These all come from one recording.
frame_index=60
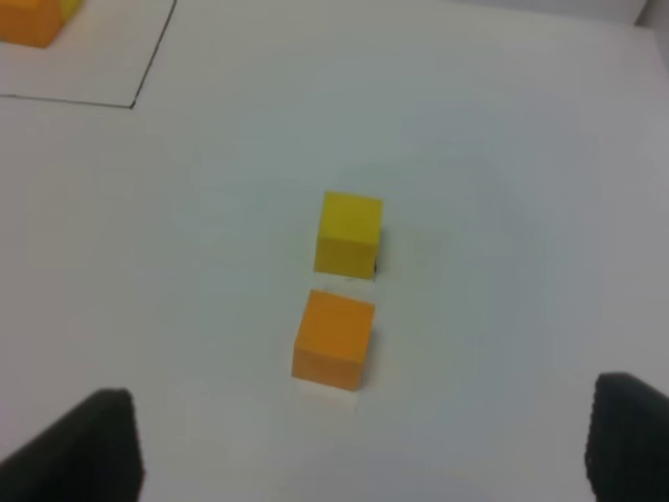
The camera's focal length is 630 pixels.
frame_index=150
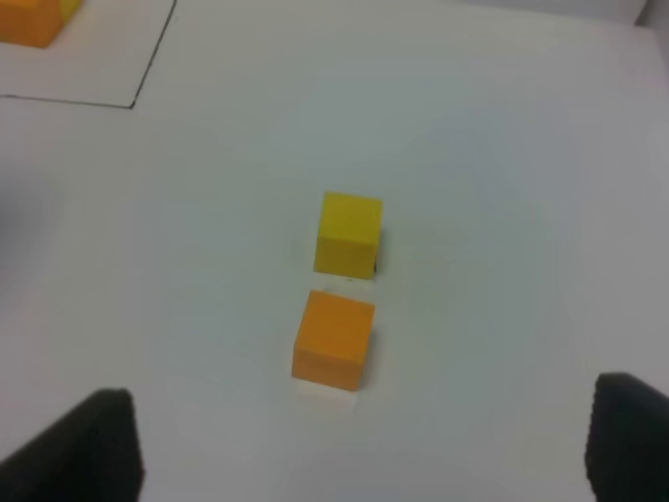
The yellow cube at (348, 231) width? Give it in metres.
Approx. 0.040 m

